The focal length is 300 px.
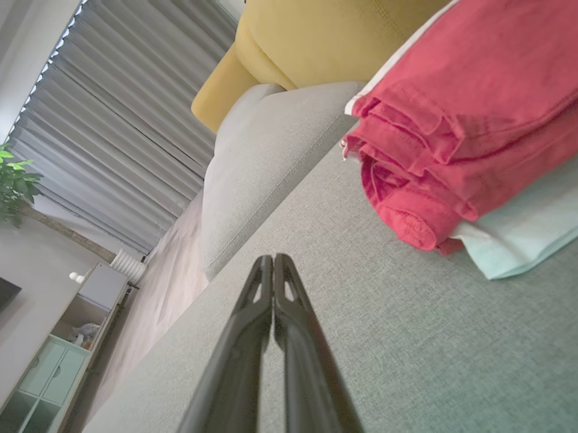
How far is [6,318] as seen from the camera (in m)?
2.06

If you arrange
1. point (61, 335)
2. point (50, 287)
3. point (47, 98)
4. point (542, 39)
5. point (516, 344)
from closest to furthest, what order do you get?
1. point (516, 344)
2. point (542, 39)
3. point (61, 335)
4. point (50, 287)
5. point (47, 98)

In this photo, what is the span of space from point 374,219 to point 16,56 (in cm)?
411.2

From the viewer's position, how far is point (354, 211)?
259 mm

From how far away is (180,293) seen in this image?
178.9cm

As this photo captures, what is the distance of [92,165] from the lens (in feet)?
11.02

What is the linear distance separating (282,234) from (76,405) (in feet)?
9.23

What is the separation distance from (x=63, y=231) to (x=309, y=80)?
307.8cm

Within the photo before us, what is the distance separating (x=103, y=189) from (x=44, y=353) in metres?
2.17

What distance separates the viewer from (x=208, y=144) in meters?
3.51

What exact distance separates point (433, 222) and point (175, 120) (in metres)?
3.64

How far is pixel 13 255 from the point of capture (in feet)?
8.16

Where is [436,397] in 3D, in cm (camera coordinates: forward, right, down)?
(13.3, 6.8, 8.3)

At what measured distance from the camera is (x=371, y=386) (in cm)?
15.5

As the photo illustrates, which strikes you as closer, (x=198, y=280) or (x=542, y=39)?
(x=542, y=39)

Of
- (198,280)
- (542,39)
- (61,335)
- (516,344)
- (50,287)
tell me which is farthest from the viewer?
(50,287)

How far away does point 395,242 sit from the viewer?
0.672 ft

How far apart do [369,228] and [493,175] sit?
0.10 meters

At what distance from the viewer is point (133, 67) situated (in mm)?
3109

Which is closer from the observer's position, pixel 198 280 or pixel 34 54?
pixel 198 280

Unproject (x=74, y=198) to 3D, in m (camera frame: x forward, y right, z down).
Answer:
(3.440, -2.590, -0.221)

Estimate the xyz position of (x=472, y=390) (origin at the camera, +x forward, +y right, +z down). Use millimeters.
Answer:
(126, 79, 75)

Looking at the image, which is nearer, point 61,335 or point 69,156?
point 61,335
